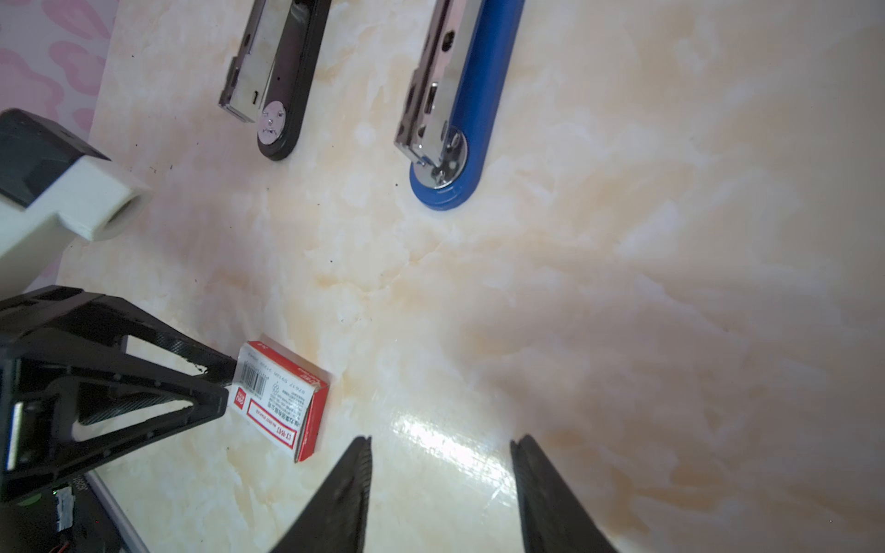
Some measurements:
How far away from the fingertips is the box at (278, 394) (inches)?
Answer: It measures 4.9 in.
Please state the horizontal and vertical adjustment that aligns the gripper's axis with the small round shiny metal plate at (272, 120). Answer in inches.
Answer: You'd move 4.4 in left and 3.2 in up.
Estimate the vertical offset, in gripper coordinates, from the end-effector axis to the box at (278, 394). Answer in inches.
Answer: Shift 1.9 in down.
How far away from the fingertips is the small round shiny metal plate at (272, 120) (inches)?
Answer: It measures 8.8 in.
